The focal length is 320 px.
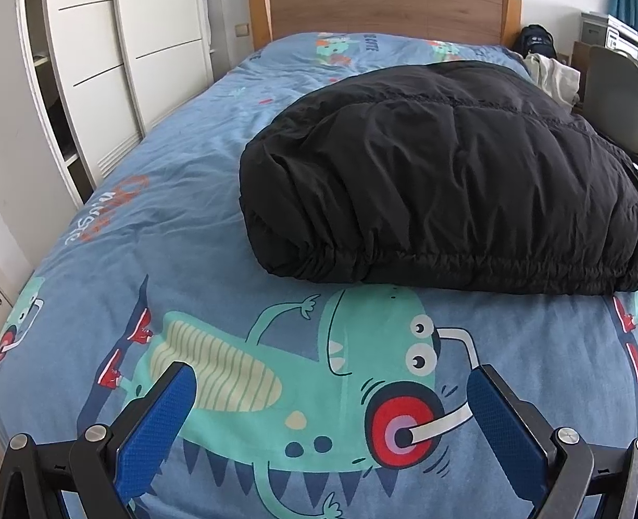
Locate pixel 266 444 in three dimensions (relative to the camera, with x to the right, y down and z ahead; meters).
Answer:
(-0.041, 0.139, 0.211)

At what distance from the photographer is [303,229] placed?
0.840 feet

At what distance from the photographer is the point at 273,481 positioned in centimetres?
19.2

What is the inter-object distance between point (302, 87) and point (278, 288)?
0.82 m

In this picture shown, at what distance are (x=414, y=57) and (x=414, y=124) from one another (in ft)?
4.12

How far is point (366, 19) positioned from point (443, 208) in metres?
1.75

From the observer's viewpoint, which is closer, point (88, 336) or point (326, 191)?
point (326, 191)

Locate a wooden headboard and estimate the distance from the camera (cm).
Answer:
(387, 5), 132.2 cm

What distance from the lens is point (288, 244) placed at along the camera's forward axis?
0.28 m

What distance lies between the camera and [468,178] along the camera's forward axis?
0.746 feet

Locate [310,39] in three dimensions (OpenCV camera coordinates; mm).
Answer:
(-53, -1117, 1346)

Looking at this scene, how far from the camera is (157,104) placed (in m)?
1.16

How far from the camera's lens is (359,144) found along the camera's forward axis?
0.826ft

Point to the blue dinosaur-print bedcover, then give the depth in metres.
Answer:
(200, 208), 0.438 metres

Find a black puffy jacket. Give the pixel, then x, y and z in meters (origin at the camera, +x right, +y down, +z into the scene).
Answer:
(455, 177), at (0.106, -0.065, 0.229)

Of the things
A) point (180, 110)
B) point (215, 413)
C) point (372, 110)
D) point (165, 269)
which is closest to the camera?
point (215, 413)

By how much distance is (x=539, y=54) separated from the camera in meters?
1.15

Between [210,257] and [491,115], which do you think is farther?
[210,257]

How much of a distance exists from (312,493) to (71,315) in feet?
1.17

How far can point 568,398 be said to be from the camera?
0.20m
